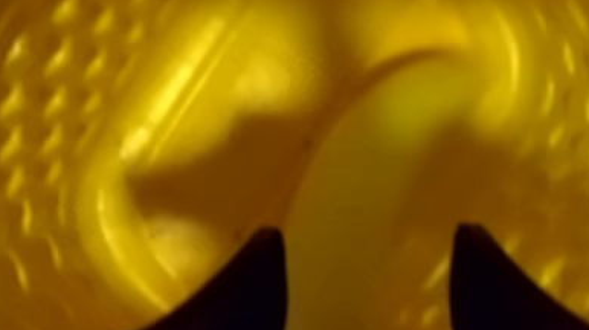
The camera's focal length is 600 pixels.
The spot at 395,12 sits twenty centimetres from the camera.
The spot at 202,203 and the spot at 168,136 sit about three centimetres from each other.
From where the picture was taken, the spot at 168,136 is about twenty centimetres away.
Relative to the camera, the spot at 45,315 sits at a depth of seventeen centimetres.
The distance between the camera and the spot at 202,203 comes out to twenty-one centimetres.
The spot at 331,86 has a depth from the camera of twenty-one centimetres.
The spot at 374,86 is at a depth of twenty-one centimetres.
